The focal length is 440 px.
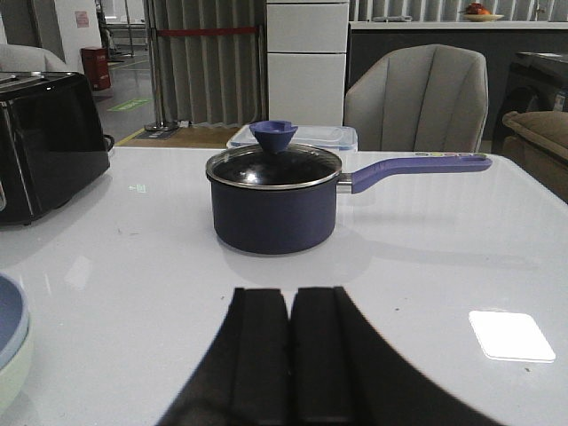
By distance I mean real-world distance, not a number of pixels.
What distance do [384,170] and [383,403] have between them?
0.488 m

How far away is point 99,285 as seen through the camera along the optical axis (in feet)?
1.557

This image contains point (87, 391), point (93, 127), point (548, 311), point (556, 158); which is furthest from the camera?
point (556, 158)

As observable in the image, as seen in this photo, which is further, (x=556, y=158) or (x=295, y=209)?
(x=556, y=158)

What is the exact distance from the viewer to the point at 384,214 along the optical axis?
0.640 metres

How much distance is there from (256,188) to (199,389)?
41.3 centimetres

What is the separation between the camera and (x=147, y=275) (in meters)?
0.491

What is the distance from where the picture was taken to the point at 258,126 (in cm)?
54.7

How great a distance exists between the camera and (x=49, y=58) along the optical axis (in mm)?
1670

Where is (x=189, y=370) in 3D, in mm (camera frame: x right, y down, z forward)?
(-75, 138, 361)

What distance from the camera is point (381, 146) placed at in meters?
1.663

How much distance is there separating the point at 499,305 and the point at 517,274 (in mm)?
73

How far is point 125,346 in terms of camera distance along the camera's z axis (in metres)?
0.387

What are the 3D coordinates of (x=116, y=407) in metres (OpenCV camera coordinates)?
(-0.122, 0.152, 0.327)

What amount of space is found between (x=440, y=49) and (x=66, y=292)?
149.3 centimetres

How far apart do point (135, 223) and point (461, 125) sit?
46.89 inches

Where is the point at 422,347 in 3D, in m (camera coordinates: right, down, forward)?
(0.124, 0.127, 0.385)

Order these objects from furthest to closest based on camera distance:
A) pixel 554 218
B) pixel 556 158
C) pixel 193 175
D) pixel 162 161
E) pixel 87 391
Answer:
pixel 556 158, pixel 162 161, pixel 193 175, pixel 554 218, pixel 87 391

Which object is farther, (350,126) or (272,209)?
(350,126)

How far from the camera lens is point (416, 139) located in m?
1.621

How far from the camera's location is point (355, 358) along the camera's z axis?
8.5 cm

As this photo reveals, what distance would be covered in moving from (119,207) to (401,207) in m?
0.427

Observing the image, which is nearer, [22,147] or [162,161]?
[22,147]
